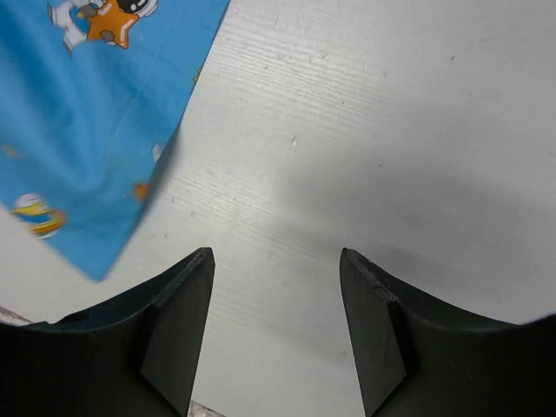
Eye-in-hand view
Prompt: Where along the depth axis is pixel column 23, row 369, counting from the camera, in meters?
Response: 0.045 meters, roughly.

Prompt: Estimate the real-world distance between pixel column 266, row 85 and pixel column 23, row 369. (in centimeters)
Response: Straight line: 18.9 centimeters.

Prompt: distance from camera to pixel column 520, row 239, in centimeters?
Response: It's about 19.6 centimeters away.

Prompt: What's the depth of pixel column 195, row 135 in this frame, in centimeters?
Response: I'd estimate 22.1 centimeters.

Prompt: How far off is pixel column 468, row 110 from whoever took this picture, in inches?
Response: Pixel column 468, row 110 sits about 7.4 inches away.

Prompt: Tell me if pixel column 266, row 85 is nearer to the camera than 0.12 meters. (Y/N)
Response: N.

